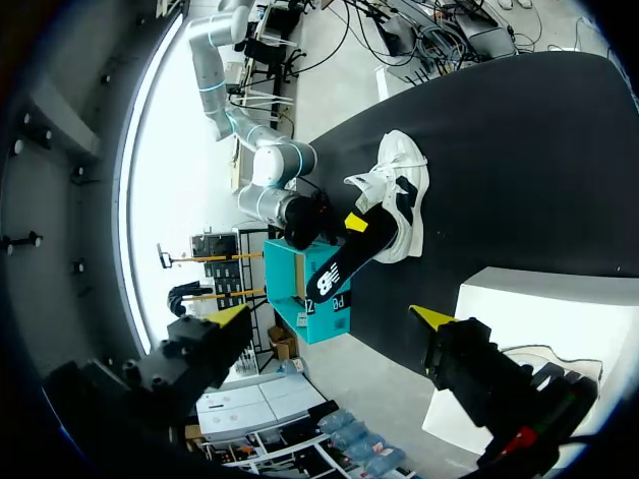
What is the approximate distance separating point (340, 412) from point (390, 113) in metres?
3.065

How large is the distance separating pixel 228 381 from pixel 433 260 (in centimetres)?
356.4

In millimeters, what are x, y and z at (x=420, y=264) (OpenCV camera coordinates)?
(221, 57, 431)

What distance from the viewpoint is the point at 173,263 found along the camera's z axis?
214.6 centimetres

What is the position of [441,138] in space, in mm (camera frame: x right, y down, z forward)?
(246, -204, 350)

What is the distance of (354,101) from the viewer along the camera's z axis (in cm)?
165.0

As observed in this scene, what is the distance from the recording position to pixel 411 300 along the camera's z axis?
45.6 centimetres

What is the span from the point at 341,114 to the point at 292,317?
1892mm

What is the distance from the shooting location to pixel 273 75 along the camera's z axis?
9.858 ft

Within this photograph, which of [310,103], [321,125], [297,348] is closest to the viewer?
[321,125]

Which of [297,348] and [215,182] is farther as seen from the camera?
[297,348]

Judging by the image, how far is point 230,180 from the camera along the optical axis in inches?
119.95

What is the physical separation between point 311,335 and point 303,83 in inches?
123.94

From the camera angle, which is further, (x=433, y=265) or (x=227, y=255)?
(x=227, y=255)

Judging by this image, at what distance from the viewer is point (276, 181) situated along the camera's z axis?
539 millimetres

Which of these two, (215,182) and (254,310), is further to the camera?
(254,310)

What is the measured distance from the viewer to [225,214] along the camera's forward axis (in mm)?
3046

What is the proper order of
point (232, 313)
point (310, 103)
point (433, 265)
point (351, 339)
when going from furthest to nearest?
point (310, 103) > point (351, 339) > point (433, 265) > point (232, 313)

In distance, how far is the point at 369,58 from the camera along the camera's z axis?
139.2cm

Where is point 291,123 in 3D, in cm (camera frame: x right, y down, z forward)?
(-43.1, -171.3, 282.6)

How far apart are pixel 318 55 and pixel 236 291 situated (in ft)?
11.446

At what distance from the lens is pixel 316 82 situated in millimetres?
2179

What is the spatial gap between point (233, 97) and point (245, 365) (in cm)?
445.7
